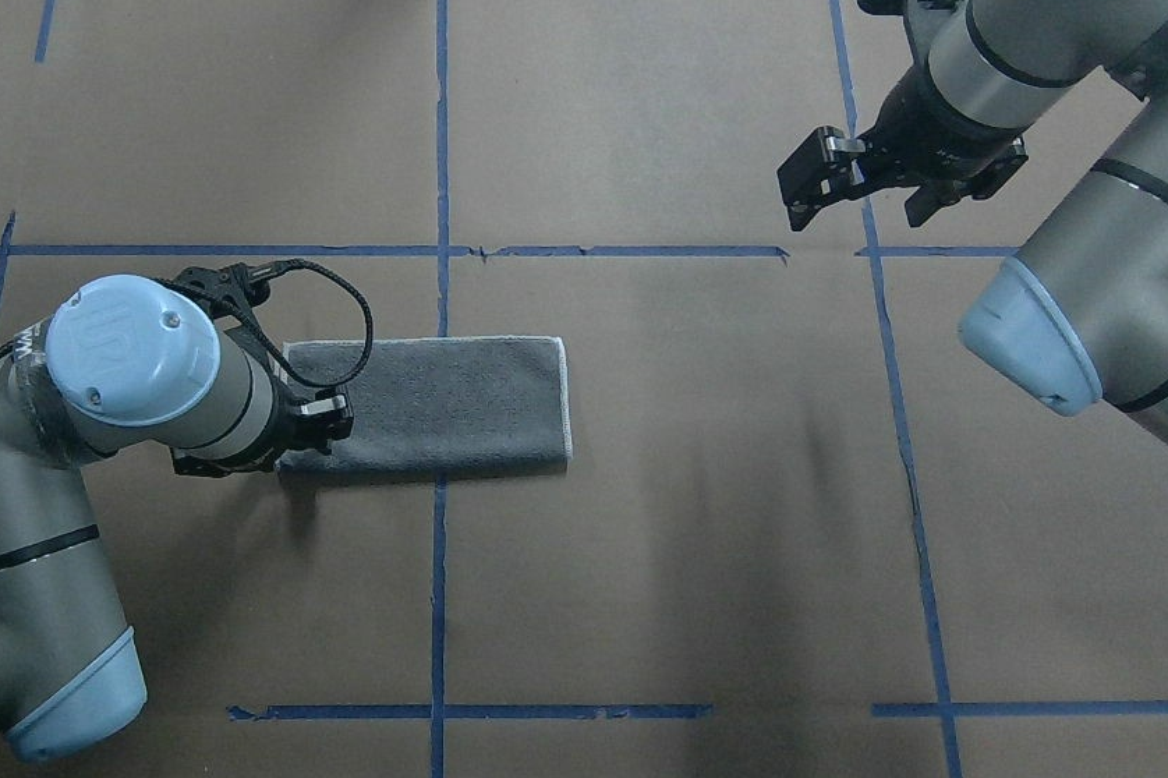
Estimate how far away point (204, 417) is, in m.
0.55
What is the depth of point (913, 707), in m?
0.76
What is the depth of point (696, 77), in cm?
97.3
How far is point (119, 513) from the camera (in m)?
0.81
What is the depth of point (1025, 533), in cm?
81.1
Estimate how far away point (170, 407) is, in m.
0.51
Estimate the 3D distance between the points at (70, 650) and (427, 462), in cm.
35.6
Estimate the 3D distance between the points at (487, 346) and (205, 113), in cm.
36.3
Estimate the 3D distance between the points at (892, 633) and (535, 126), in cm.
54.8
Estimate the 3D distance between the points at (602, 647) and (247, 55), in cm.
65.9
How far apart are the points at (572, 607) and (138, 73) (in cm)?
66.0
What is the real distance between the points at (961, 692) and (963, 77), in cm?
48.8
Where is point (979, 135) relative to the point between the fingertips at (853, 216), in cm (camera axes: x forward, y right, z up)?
-15.9, 0.9, 2.2
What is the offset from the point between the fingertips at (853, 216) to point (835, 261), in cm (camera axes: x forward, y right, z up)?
17.0, 5.1, -1.5
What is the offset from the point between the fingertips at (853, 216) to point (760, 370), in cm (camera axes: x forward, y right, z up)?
13.5, -2.9, -11.4
